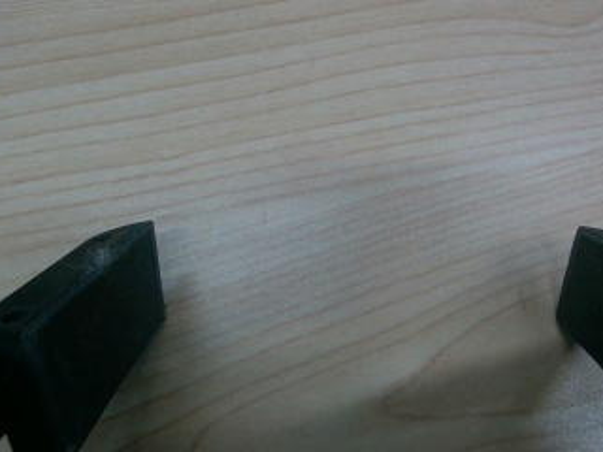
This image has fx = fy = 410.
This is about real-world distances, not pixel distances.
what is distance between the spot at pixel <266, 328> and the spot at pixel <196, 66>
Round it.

9 centimeters

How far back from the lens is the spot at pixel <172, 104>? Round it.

13 centimeters

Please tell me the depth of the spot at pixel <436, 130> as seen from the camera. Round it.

13 centimeters

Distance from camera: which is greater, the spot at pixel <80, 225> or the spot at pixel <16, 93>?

the spot at pixel <16, 93>

